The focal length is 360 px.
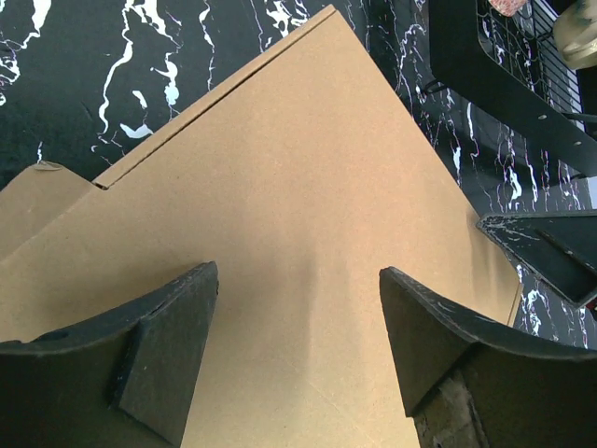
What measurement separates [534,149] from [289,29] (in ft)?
1.353

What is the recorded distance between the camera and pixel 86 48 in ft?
0.648

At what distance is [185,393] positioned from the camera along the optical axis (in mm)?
120

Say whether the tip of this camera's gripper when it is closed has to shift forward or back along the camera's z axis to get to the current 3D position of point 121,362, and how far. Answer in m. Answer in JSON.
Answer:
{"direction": "back", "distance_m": 0.073}

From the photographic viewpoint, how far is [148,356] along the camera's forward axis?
0.090 metres

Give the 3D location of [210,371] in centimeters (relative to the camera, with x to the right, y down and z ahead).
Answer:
(-4.0, 6.5, 16.3)

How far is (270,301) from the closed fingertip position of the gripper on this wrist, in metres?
0.041

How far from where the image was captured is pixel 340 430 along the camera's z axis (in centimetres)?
18.9

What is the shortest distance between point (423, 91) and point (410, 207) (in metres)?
0.185

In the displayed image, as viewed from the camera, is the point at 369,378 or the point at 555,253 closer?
the point at 369,378

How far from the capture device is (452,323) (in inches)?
3.43

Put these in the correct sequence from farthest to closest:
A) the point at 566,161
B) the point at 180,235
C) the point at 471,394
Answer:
1. the point at 566,161
2. the point at 180,235
3. the point at 471,394

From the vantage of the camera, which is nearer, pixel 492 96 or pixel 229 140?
pixel 229 140

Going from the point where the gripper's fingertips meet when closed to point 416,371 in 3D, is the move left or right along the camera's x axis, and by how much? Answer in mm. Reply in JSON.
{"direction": "right", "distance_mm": 35}

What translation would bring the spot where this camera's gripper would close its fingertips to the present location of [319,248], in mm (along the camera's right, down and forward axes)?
(13, -7, 56)

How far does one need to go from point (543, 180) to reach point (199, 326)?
54.5cm

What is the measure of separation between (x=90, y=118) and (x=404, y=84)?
286mm

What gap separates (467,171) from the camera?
39.9 cm

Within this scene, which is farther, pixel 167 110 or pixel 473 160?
pixel 473 160

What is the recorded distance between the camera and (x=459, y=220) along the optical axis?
0.904 feet

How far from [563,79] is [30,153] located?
0.771 m

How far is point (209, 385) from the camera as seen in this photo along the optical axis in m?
0.162

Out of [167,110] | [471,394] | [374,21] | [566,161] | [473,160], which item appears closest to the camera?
[471,394]

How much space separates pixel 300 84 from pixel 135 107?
0.097 meters

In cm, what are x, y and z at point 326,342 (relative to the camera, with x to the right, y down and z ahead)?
(1.5, 6.2, 19.6)

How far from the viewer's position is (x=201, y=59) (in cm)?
23.7

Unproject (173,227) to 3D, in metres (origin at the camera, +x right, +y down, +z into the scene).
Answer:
(-0.058, 0.000, 0.167)
